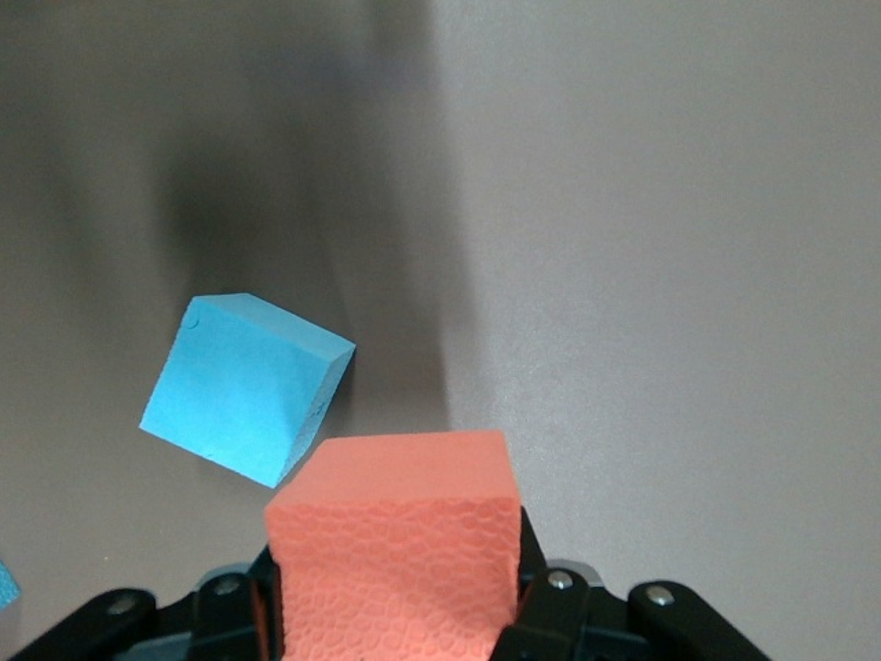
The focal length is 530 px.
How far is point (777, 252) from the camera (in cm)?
26.3
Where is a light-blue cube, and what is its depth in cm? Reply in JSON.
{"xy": [252, 372], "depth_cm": 20.8}
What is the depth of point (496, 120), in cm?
25.6
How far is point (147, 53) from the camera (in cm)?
25.2
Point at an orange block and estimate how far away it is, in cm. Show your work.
Position in the image: (393, 529)
Endpoints: (270, 546), (518, 546)
Span in pixels = 518 - 270 = 248 px
Actual span ≈ 5.6 cm
Distance = focal length × actual span / span in pixels = 530 × 5.6 / 248 = 12.0 cm
